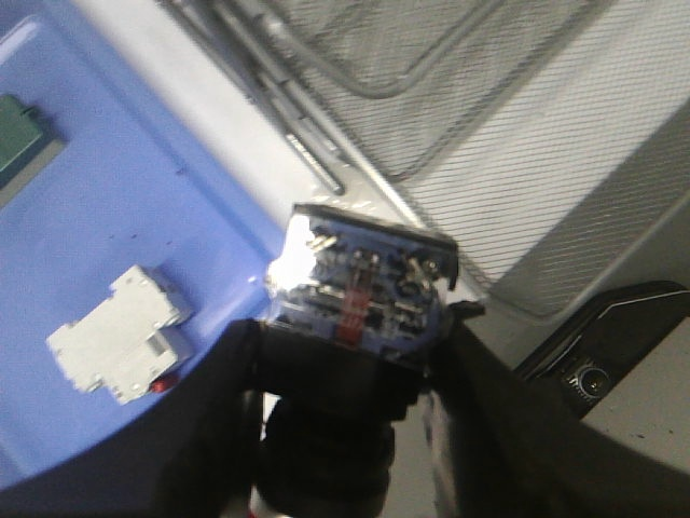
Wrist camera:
how far between pixel (90, 358) and the blue tray located at (163, 194)
Roughly is fine. Reply in plain English.
Estimated: 0.12 meters.
How far back from the lens is the blue tray located at (163, 194)? Roughly is fine. Reply in plain English.
Roughly 0.39 meters from the viewpoint.
Find the depth of the rack located at (431, 97). Roughly is fine. Reply in plain English.
Maybe 0.38 meters.
Is pixel (90, 358) less than 0.7 meters away from where the picture was taken? Reply YES or NO.
YES
i need the depth for pixel (445, 475)
Roughly is fine. Reply in plain English.
The camera is 0.10 meters from pixel (445, 475).
